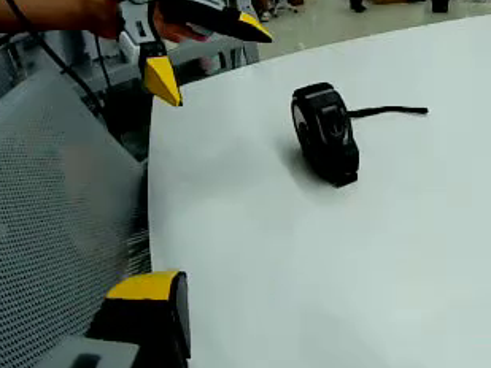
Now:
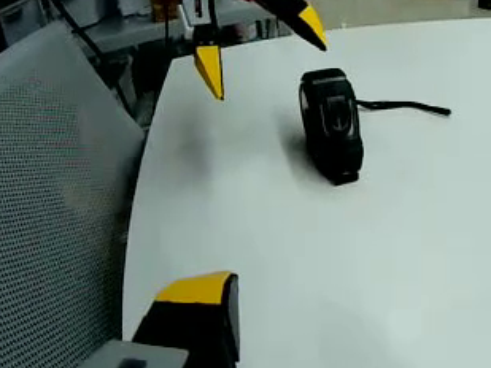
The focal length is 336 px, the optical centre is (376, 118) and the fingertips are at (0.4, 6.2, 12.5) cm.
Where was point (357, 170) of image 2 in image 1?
[356, 171]
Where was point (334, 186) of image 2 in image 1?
[336, 189]
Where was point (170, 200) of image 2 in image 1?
[177, 223]
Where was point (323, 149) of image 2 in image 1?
[322, 156]
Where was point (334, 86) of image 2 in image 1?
[326, 98]
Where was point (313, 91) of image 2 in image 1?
[308, 104]
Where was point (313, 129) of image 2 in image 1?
[310, 139]
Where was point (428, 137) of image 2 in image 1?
[413, 137]
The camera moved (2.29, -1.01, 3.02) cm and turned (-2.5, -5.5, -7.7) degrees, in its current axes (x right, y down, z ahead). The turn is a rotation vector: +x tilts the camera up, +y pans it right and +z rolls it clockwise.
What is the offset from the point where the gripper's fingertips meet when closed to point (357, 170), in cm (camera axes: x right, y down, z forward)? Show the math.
Match in image 1: (356, 171)
Lens distortion: small
With the camera's turn undone = (356, 171) rotated by (2.5, 5.5, 7.7) degrees = (382, 155)
Shift in x = 382 - 357 = 25 px
Pixels from centre = 382 - 376 = 6 px
Depth = (focal length · move right - pixels from centre · move ahead) / shift = (336 · 2.29 - 6 · 3.02) / 25 = (769.44 - 18.12) / 25 = 751.32 / 25 = 30.1 cm
Right of the camera ≈ -1.8 cm
Down from the camera ≈ 4.8 cm
From the fingertips = (right, down, depth) - fingertips = (-1.8, 4.8, 30.1) - (0.4, 6.2, 12.5) = (-2.2, -1.4, 17.6) cm
Would closing now pinch that exact spot? no
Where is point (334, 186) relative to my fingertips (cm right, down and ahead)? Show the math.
Match in image 1: (336, 189)
Lens distortion: small
With the camera's turn undone = (336, 189) rotated by (2.5, 5.5, 7.7) degrees = (361, 170)
Shift in x = 361 - 334 = 27 px
Pixels from centre = 361 - 376 = -15 px
Depth = (focal length · move right - pixels from centre · move ahead) / shift = (336 · 2.29 - (-15) · 3.02) / 27 = (769.44 - (-45.3)) / 27 = 814.74 / 27 = 30.2 cm
Right of the camera ≈ -3.9 cm
Down from the camera ≈ 6.2 cm
From the fingertips = (right, down, depth) - fingertips = (-3.9, 6.2, 30.2) - (0.4, 6.2, 12.5) = (-4.3, 0.0, 17.7) cm
Would closing now pinch that exact spot? no
